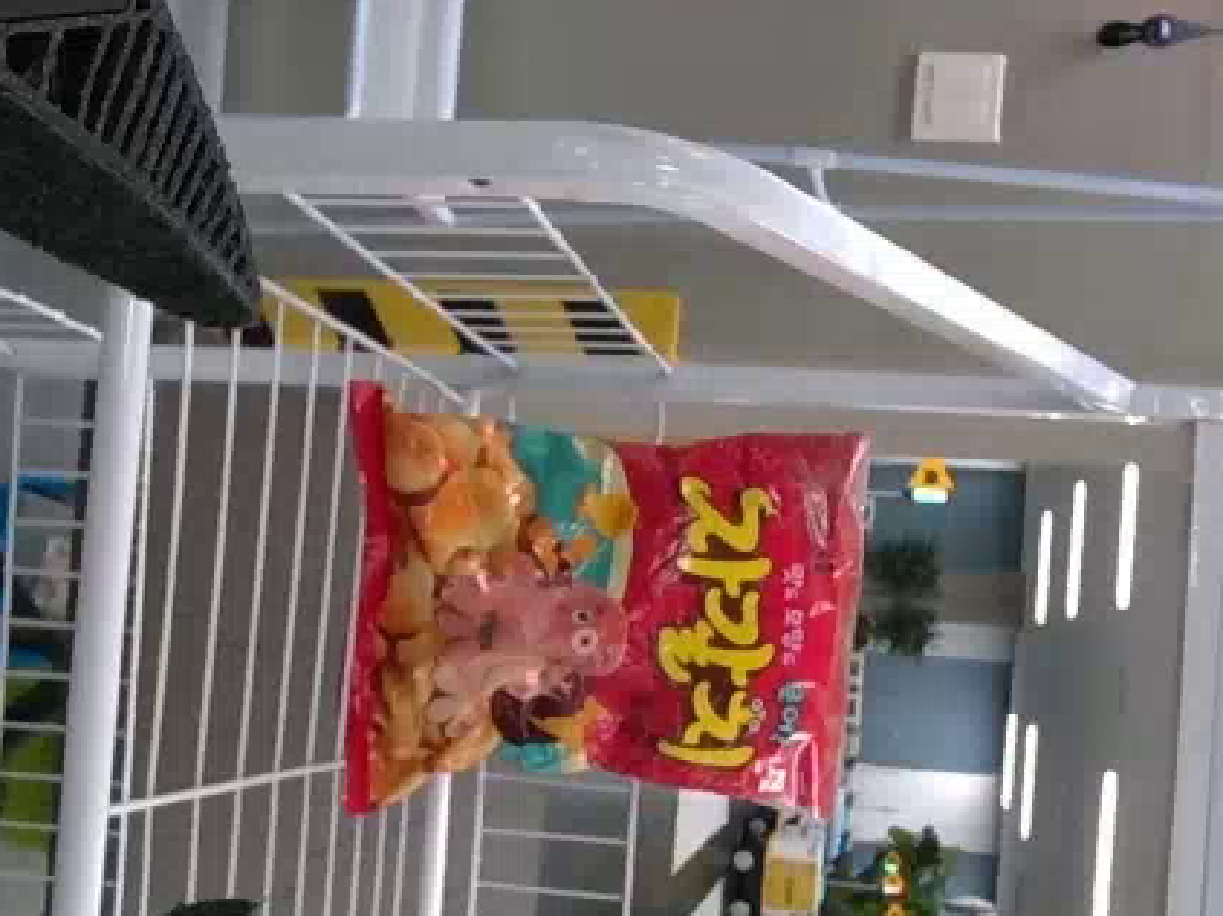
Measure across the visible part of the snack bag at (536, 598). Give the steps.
Real size ≈ 21.3 cm
Opposite edges: (359, 596), (854, 603)
Size in the image = sqrt((854 - 359)^2 + (603 - 596)^2) = 495 px
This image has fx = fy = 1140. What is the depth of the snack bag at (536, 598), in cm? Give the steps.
Depth = focal length * real size / size in the image = 1140 * 21.3 / 495 = 49.1 cm
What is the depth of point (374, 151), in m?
0.295
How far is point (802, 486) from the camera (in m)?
0.503
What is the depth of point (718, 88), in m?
1.601
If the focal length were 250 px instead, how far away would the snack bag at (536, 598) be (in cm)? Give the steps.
Depth = focal length * real size / size in the image = 250 * 21.3 / 495 = 10.8 cm
